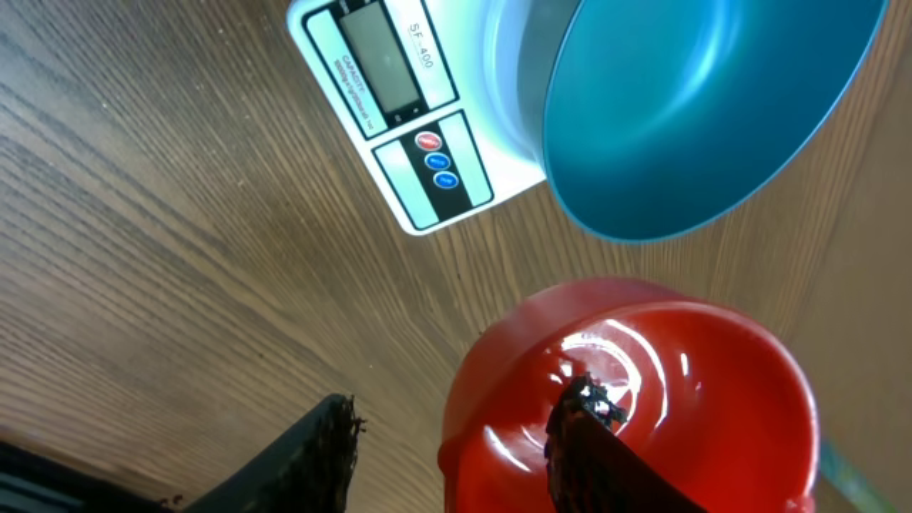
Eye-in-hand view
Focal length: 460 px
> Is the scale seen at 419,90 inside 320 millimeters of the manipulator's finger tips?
yes
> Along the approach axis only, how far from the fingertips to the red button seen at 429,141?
~19.2 centimeters
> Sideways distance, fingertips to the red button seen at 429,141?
1.5 centimeters left
